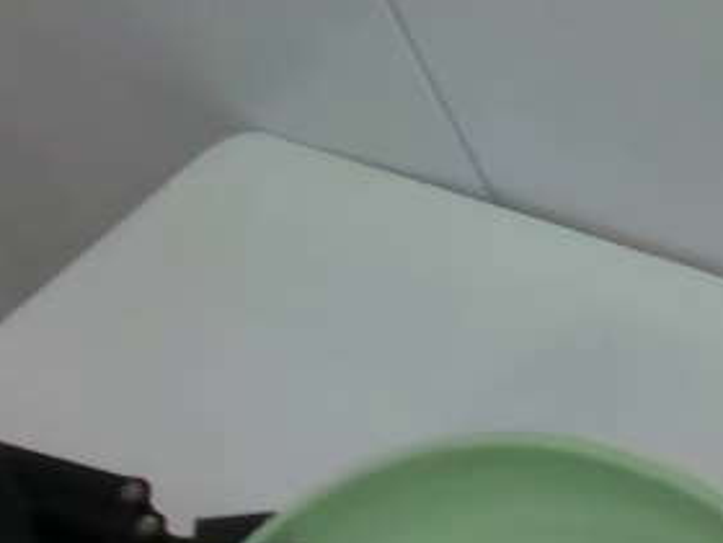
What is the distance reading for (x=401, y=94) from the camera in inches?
27.38

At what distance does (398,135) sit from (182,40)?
172 mm

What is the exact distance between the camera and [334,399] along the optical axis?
0.648m

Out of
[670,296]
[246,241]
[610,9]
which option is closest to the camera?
[610,9]

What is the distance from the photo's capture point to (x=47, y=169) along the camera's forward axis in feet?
4.071

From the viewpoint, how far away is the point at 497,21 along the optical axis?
588 mm

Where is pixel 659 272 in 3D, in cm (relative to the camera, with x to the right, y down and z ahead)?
(11.8, 0.1, 61.5)

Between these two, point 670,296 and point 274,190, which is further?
point 274,190

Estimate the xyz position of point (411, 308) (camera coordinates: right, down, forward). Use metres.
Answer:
(0.022, 0.016, 0.673)

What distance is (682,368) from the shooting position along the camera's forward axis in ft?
1.870

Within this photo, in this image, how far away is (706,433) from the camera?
0.540 metres

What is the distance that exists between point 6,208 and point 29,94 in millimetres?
330

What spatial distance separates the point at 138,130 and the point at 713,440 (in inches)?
22.14

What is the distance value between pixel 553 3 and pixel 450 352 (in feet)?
0.522

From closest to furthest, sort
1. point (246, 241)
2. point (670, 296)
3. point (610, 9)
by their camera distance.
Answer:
point (610, 9) → point (670, 296) → point (246, 241)

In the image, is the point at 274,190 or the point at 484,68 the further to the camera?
the point at 274,190

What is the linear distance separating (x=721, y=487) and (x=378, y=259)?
0.235 metres

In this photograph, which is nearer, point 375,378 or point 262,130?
point 375,378

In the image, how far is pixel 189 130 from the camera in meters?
0.940

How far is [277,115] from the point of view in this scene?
0.822 metres

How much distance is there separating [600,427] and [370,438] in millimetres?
99

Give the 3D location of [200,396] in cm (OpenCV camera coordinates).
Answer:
(-6.9, 5.3, 69.3)

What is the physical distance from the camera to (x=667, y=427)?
55.1cm
